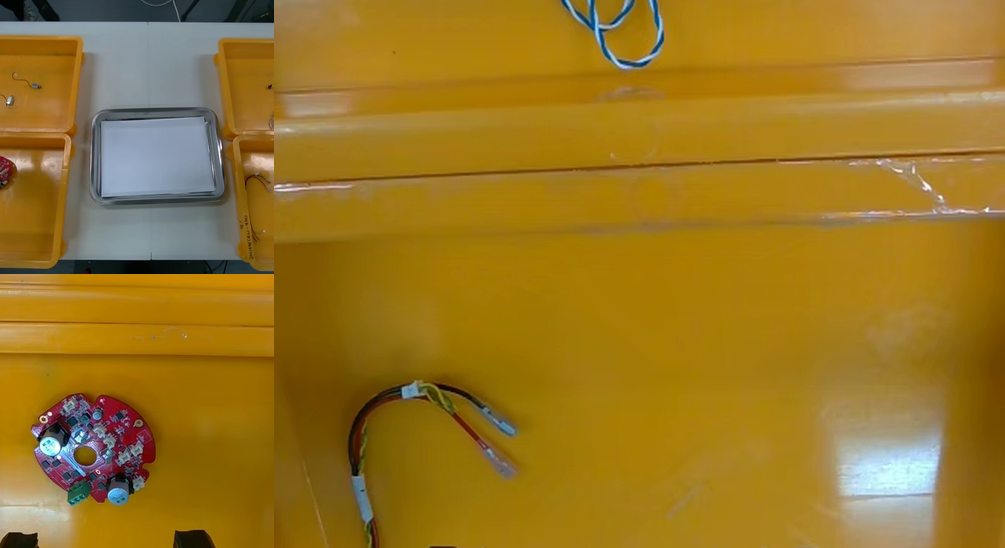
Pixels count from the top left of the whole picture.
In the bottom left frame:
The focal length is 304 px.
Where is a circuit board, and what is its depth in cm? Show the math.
Location: (92, 447)
Edges: (57, 402), (133, 493)
Size in pixels = sqrt((133 - 57)**2 + (493 - 402)**2) = 119 px
Actual size ~ 9.0 cm
Depth = focal length * actual size / size in pixels = 304 * 9.0 / 119 = 23.0 cm
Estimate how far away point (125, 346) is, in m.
0.15
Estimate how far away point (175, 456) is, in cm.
24.2
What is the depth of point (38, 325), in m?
0.15
